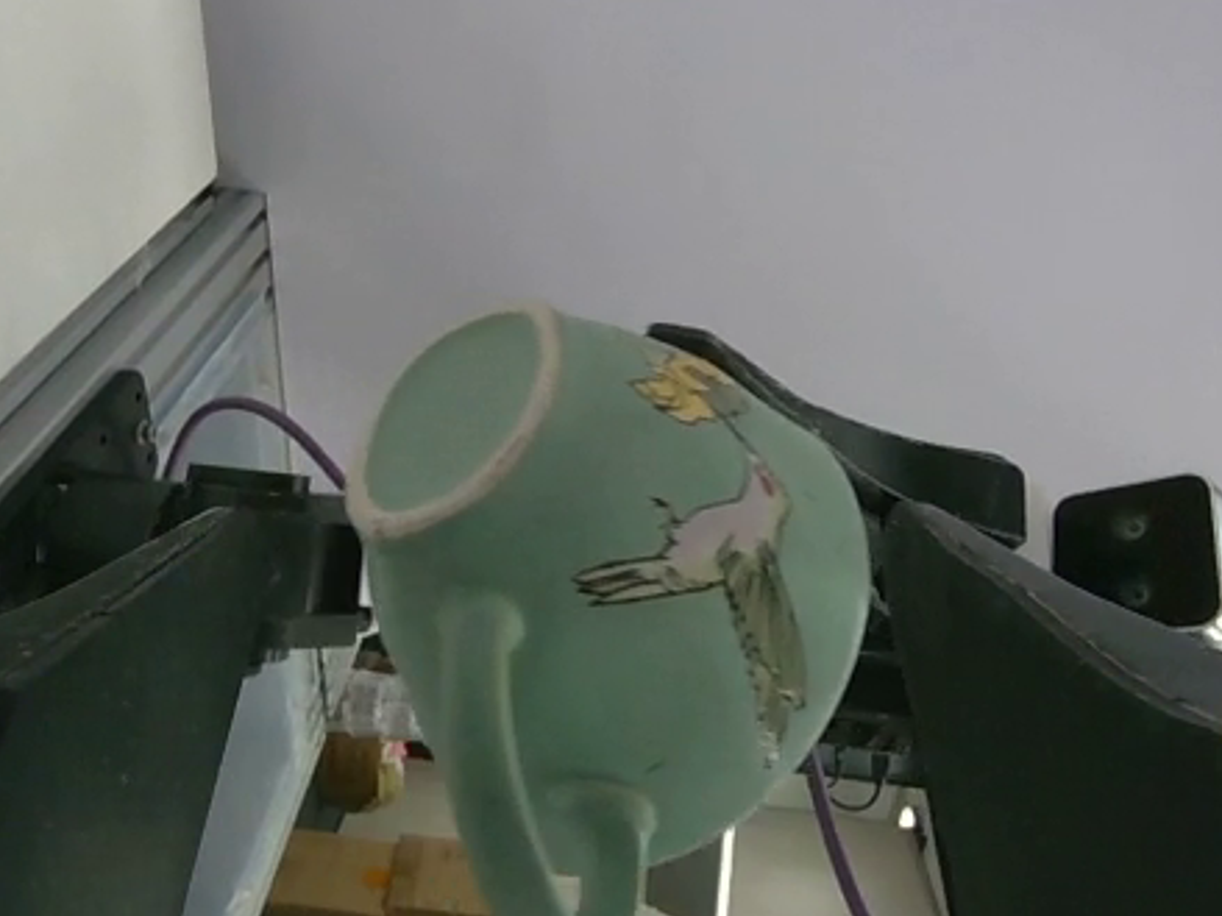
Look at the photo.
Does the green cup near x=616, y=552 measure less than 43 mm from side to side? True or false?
False
